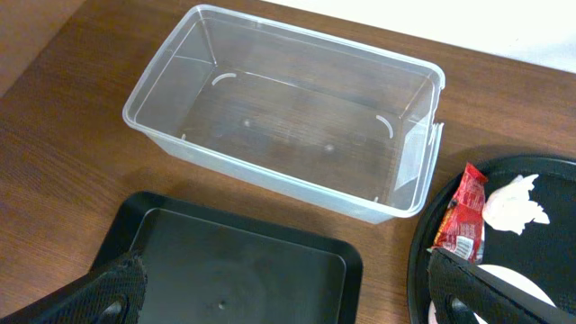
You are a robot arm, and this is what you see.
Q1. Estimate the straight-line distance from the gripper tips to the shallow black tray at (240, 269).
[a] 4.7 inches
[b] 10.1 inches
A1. b

